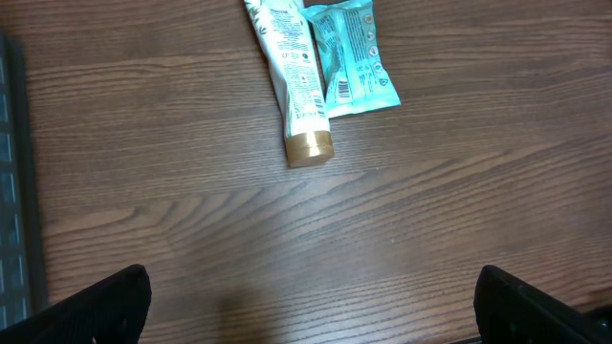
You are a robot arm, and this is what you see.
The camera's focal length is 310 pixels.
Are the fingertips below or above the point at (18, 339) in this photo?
In the photo, the fingertips are above the point at (18, 339).
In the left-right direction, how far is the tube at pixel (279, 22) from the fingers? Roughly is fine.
Maybe 0.03m to the left.
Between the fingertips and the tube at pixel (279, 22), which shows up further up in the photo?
In the photo, the tube at pixel (279, 22) appears further up.
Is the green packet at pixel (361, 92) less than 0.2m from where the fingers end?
No.
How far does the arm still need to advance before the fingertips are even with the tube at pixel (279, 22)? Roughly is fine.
About 0.30m, forward only.
